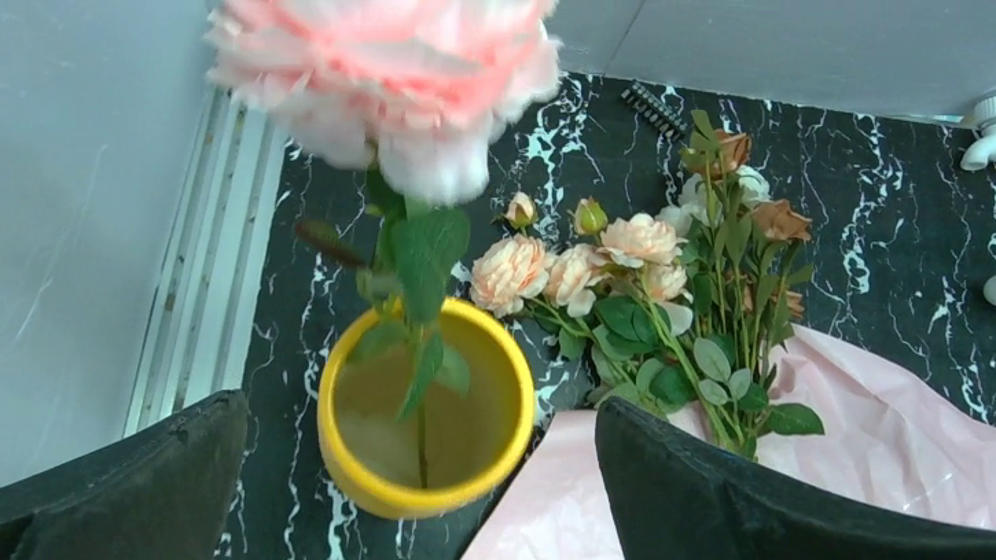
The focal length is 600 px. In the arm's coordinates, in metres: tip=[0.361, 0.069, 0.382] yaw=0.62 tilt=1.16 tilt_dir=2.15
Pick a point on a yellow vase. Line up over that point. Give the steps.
Yellow vase: pixel (405, 501)
Spot straight below the gripper: (400, 446)
Error right in the picture ≈ 0.001 m
Error up in the picture ≈ -0.023 m
Picture right, in the arm's axes = (cos(yaw), sin(yaw)) = (cos(0.62), sin(0.62)) = (0.814, 0.581)
Picture up, in the arm's axes = (-sin(yaw), cos(yaw)) = (-0.581, 0.814)
Move = error right × picture right + error up × picture up = 0.001 × (0.814, 0.581) + (-0.023) × (-0.581, 0.814) = (0.014, -0.018) m
Target = tip + move = (0.361, 0.069) + (0.014, -0.018) = (0.375, 0.051) m
Distance to move = √(0.014² + (-0.018)²) = 0.023 m
Lined up before the move (within 0.02 m)? 0.023 ≥ 0.02, so no
